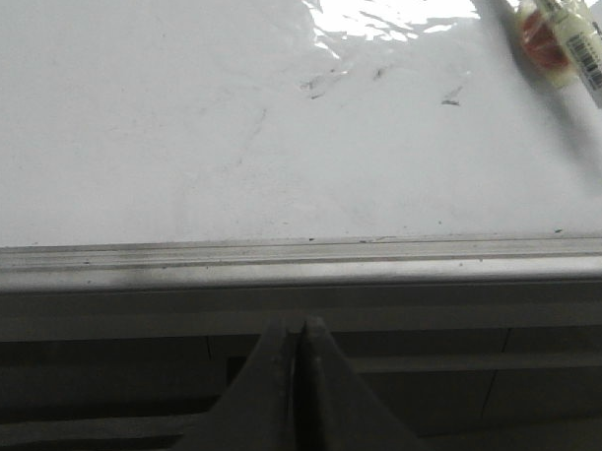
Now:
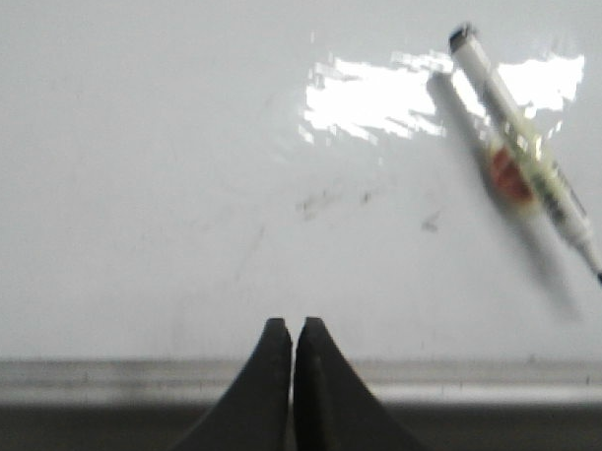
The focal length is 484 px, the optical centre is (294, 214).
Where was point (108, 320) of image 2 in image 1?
[107, 205]
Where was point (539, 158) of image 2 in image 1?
[577, 14]
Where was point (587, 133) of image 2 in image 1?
out of view
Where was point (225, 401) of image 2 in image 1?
on the gripper
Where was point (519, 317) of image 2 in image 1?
[547, 193]
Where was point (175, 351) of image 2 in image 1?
[178, 235]
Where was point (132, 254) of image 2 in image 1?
[128, 137]
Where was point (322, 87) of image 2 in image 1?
out of view
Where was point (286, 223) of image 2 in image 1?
[292, 101]
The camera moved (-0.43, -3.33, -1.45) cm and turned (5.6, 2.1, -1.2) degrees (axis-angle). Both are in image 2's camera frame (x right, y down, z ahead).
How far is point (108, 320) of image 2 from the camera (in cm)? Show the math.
Match in image 1: (107, 205)
Lens distortion: small
Without the rotation = (107, 205) rotated by (-5.6, -2.1, 1.2) degrees = (86, 248)
Disparity in y = 248 − 320 = -72 px
Pixels from centre = 248 − 214 = 34 px
Depth = (focal length × move down − pixels from centre × move ahead) ÷ disparity = (484 × (-3.33) − 34 × (-1.45)) ÷ (-72) = (-1611.72 − (-49.3)) ÷ (-72) = -1562.42 ÷ (-72) = 21.7 cm
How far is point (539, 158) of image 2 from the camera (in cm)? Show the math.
Match in image 1: (577, 14)
Lens distortion: small
Without the rotation = (577, 14) rotated by (-5.6, -2.1, 1.2) degrees = (548, 76)
Disparity in y = 76 − 158 = -82 px
Pixels from centre = 76 − 214 = -138 px
Depth = (focal length × move down − pixels from centre × move ahead) ÷ disparity = (484 × (-3.33) − (-138) × (-1.45)) ÷ (-82) = (-1611.72 − 200.1) ÷ (-82) = -1811.82 ÷ (-82) = 22.1 cm
